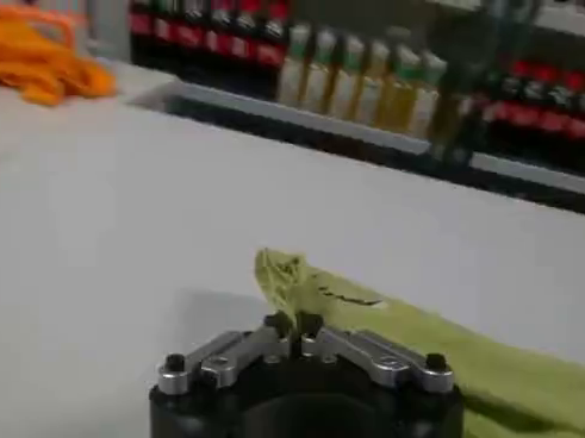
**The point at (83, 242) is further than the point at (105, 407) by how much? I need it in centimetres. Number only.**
10.4

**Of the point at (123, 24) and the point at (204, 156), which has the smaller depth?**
point at (204, 156)

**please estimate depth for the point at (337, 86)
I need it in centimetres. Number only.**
106.4

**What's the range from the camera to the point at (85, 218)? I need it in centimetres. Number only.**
32.4

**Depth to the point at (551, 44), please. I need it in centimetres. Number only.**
124.2

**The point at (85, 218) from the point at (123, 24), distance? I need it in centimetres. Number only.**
101.8

